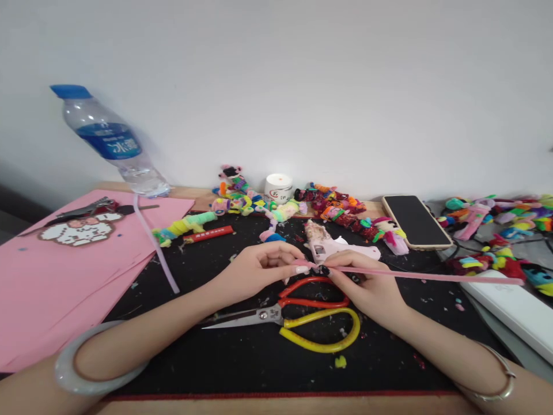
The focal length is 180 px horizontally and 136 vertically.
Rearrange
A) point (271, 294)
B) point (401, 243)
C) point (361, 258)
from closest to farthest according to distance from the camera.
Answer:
point (361, 258)
point (271, 294)
point (401, 243)

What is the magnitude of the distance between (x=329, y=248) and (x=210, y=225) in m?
0.221

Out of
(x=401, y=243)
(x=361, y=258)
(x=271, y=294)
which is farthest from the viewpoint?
(x=401, y=243)

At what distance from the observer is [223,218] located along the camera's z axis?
0.361 m

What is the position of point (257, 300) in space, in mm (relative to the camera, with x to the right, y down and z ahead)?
(-25, 168, 251)

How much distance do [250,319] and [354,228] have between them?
9.49 inches

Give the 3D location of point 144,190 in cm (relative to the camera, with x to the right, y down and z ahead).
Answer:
(-24.9, -4.4, 38.2)

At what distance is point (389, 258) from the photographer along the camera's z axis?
296mm

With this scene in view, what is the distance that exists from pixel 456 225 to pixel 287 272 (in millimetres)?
390

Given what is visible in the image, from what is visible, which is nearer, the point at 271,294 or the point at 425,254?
the point at 271,294

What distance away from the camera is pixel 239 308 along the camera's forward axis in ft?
0.800

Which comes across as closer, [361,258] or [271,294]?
[361,258]

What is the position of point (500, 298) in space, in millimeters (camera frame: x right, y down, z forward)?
(312, 169, 218)

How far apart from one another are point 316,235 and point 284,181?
14.8 cm

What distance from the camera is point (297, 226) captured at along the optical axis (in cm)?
34.8

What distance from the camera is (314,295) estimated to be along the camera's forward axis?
25.1cm

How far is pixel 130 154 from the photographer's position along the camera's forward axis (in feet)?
1.030

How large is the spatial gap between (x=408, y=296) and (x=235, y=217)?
33.3 centimetres

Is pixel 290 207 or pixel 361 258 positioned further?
pixel 290 207

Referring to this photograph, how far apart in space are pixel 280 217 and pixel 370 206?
22.9 centimetres

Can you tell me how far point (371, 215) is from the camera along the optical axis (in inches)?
15.22

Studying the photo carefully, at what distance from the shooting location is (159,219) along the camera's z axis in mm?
361

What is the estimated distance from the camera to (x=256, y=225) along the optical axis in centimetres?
35.3
